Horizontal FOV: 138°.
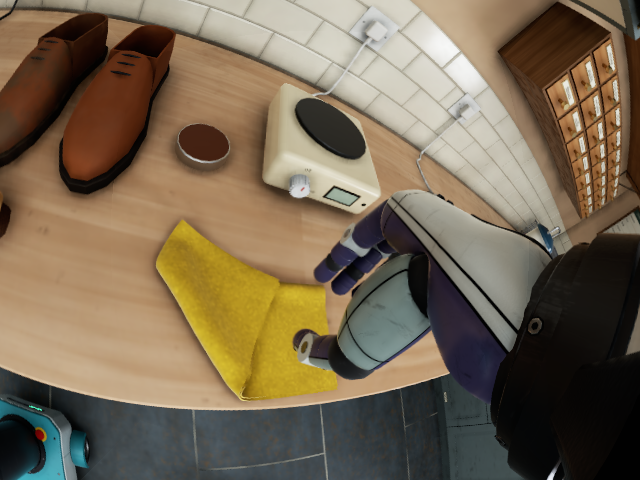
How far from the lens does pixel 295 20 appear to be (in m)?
0.418

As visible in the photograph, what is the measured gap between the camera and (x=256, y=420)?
932 mm

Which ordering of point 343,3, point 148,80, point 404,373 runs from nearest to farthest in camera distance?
point 148,80 → point 404,373 → point 343,3

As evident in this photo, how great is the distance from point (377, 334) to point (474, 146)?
0.907 metres

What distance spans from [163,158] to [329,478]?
1.438 m

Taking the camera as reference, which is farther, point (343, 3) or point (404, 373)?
point (343, 3)

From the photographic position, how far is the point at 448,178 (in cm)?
81.9

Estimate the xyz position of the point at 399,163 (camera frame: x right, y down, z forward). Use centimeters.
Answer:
(19.5, -18.7, 61.5)

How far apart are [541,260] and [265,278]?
24.2cm

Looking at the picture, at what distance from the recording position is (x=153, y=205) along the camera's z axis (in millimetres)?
232

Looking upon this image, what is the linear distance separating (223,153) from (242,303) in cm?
17.8

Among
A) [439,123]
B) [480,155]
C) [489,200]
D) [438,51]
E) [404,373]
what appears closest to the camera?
[404,373]

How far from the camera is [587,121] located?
400mm

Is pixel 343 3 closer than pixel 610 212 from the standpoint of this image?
Yes

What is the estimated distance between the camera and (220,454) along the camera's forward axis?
772mm

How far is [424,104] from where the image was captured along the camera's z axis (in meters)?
0.623

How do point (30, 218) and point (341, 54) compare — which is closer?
point (30, 218)

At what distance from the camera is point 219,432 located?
82.3 cm

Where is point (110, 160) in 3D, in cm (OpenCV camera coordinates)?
(-20.4, -7.8, 19.6)

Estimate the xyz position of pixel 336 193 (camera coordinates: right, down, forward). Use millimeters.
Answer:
(22, -61, 344)

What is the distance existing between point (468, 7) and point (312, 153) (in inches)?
21.44

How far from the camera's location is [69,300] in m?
0.147

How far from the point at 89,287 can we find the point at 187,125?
0.237 m
